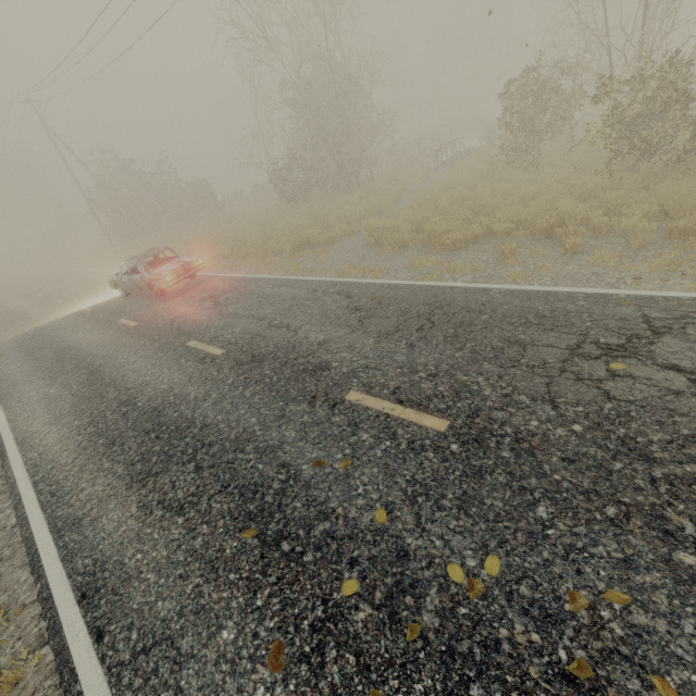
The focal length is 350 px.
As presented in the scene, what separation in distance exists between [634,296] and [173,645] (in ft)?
22.7

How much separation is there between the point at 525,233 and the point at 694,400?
6325 millimetres

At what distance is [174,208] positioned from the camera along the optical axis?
30.1 m

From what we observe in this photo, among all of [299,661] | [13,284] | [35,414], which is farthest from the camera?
[13,284]

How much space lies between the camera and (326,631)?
2.69 meters

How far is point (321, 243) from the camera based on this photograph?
1287 cm

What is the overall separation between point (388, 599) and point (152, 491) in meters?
3.35

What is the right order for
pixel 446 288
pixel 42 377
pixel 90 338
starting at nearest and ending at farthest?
pixel 446 288 → pixel 42 377 → pixel 90 338

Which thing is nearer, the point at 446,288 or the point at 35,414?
the point at 446,288

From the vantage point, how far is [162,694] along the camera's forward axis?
2697 mm

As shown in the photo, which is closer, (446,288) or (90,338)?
(446,288)

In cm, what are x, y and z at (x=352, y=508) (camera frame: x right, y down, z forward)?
(5, 159, 345)

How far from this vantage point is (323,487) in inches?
148

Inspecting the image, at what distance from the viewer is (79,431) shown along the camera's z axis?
248 inches

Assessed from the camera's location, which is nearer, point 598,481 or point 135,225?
point 598,481

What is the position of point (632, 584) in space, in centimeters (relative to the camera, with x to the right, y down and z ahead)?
(194, 162, 238)

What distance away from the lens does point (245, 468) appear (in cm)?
432

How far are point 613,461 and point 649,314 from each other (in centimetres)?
271

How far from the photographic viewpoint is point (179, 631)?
302 centimetres

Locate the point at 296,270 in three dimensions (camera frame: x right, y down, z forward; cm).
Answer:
(-165, -249, 1115)

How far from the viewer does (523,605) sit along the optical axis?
96.7 inches
